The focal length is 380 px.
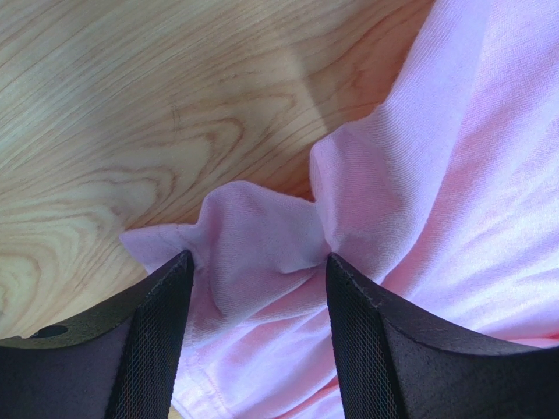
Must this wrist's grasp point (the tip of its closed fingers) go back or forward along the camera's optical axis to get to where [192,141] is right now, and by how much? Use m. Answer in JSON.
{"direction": "back", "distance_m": 0.027}

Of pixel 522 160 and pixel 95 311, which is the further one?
pixel 522 160

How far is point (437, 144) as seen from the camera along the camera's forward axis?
0.124 meters

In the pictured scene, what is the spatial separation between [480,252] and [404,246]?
0.034 m

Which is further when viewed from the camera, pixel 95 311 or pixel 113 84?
pixel 113 84

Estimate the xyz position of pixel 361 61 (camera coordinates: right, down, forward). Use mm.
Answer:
(24, -44, 113)

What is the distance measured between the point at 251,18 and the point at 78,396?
0.097 metres

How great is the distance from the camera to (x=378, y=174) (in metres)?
0.127

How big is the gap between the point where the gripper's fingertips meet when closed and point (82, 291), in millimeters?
77

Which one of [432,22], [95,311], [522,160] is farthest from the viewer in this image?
[522,160]

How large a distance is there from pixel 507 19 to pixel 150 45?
3.93 inches

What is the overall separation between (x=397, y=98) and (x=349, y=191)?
34mm

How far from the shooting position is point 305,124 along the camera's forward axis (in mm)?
123

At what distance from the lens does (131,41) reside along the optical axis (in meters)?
0.103

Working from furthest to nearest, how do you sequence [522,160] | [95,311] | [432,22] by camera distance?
[522,160] → [432,22] → [95,311]

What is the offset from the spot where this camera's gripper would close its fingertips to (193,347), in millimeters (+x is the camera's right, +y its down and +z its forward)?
(-29, 40, 14)

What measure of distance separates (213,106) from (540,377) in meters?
0.103

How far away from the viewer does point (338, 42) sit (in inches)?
4.31

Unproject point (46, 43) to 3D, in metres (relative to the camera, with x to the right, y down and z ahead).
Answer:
(-0.065, -0.046, 0.101)

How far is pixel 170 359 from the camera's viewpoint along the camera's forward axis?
111mm

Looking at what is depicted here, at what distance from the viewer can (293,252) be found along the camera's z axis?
140mm

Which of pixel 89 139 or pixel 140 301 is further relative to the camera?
pixel 89 139

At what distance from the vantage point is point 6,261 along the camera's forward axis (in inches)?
5.64

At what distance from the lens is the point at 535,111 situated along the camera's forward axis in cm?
12.1

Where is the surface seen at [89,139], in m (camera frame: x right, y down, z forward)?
(-0.061, -0.023, 0.118)

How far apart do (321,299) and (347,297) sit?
44 mm

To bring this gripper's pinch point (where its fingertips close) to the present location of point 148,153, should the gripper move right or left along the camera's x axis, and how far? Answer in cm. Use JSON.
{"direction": "left", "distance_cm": 3.5}
